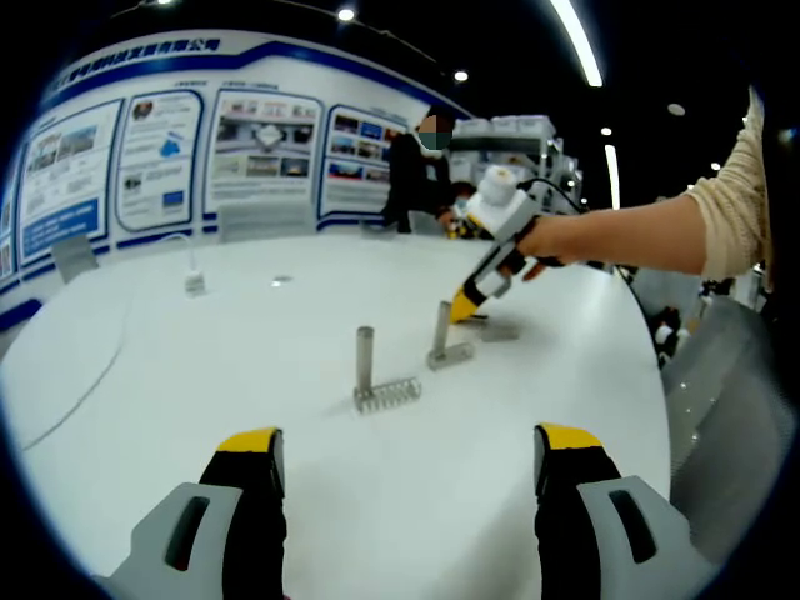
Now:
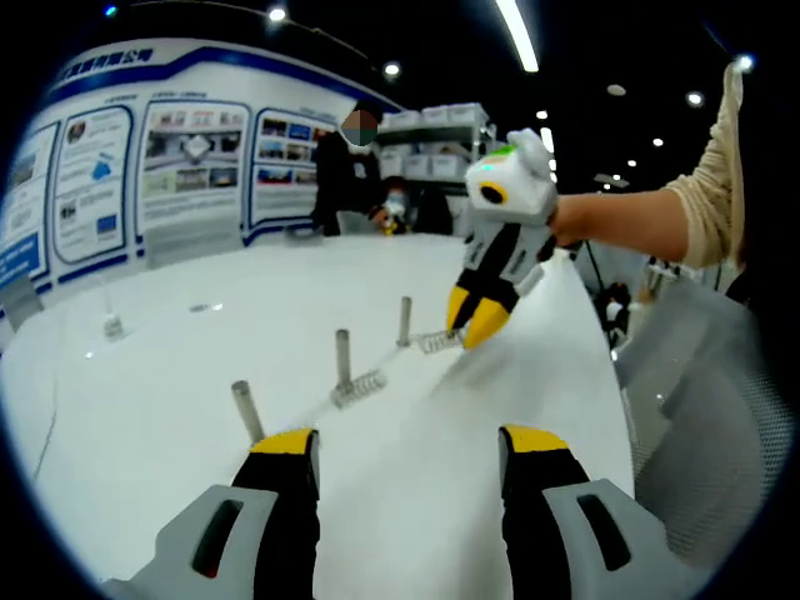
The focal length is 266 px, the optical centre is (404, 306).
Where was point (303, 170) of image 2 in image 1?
[374, 168]
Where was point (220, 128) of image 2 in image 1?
[293, 120]
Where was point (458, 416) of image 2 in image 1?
[527, 388]
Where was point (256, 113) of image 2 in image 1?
[329, 108]
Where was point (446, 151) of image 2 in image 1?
[514, 162]
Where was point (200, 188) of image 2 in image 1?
[271, 175]
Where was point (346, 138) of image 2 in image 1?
[420, 140]
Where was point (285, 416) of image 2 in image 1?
[378, 371]
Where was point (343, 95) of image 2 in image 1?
[414, 98]
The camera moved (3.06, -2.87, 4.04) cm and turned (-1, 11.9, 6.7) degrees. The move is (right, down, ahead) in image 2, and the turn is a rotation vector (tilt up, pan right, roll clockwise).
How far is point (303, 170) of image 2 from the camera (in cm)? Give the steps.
In image 1: (374, 168)
Lens distortion: too large to triangulate
Depth by eye ≈ 217.4 cm
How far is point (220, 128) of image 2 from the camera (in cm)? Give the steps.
In image 1: (293, 120)
Lens distortion: too large to triangulate
Depth by eye ≈ 133.8 cm
